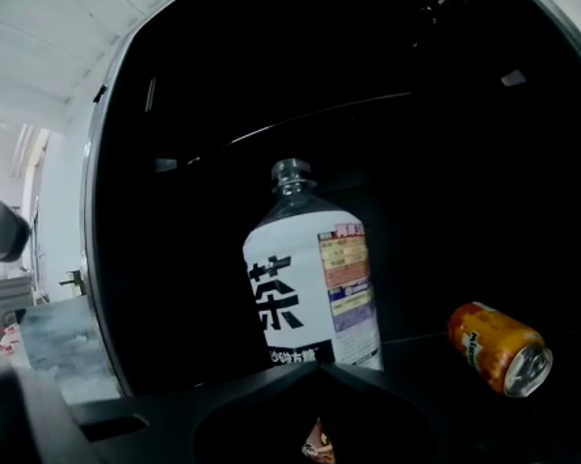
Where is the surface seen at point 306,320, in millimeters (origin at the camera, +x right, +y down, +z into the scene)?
(9, 53, 112)

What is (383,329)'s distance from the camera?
30.0 cm

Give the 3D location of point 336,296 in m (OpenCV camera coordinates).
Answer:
(0.026, 0.037, 0.108)

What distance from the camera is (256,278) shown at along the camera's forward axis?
0.411 feet

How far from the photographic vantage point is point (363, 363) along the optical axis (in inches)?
4.32

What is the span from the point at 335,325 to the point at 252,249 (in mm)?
70

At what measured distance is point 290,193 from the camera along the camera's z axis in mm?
143

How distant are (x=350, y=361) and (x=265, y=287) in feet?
0.245

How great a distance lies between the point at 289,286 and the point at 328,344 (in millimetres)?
46

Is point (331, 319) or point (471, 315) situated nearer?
point (331, 319)

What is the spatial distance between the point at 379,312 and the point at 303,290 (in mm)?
275

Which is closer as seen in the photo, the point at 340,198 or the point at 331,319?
the point at 331,319

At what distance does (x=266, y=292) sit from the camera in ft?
0.378

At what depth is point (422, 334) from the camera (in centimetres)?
26.6

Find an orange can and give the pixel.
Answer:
(500,349)

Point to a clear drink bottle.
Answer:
(307, 281)

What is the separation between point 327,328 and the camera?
0.372 ft

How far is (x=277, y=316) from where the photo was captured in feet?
0.363
